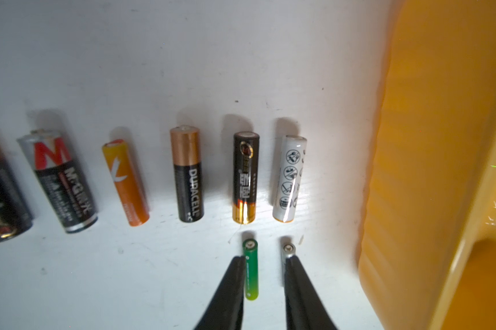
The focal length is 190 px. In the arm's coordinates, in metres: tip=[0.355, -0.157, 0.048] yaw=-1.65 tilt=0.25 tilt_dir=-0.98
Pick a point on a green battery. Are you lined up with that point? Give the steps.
Green battery: pixel (249, 244)
Where the gripper would land: (256, 219)
Gap right in the picture ≈ -0.006 m
Gap up in the picture ≈ -0.015 m
Picture right, in the arm's axes = (cos(yaw), sin(yaw)) = (cos(-1.65), sin(-1.65)) = (-0.079, -0.997)
Picture up, in the arm's axes = (-sin(yaw), cos(yaw)) = (0.997, -0.079)
Move = gap right * picture right + gap up * picture up = -0.006 * (-0.079, -0.997) + (-0.015) * (0.997, -0.079) = (-0.014, 0.007) m
Target = tip + move = (0.355, -0.157) + (-0.014, 0.007) = (0.341, -0.150) m
Length of the move = sqrt((-0.014)^2 + 0.007^2) = 0.016 m
Lined up (within 0.02 m)? 0.016 < 0.02, so yes
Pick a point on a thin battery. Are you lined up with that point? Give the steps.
Thin battery: pixel (245, 139)
Where the gripper would land: (256, 219)
Gap right in the picture ≈ -0.006 m
Gap up in the picture ≈ 0.054 m
Picture right, in the arm's axes = (cos(yaw), sin(yaw)) = (cos(-1.65), sin(-1.65)) = (-0.079, -0.997)
Picture up, in the arm's axes = (-sin(yaw), cos(yaw)) = (0.997, -0.079)
Move = gap right * picture right + gap up * picture up = -0.006 * (-0.079, -0.997) + 0.054 * (0.997, -0.079) = (0.054, 0.002) m
Target = tip + move = (0.355, -0.157) + (0.054, 0.002) = (0.409, -0.155) m
Length of the move = sqrt(0.054^2 + 0.002^2) = 0.054 m
Lined up (within 0.02 m)? 0.054 >= 0.02, so no
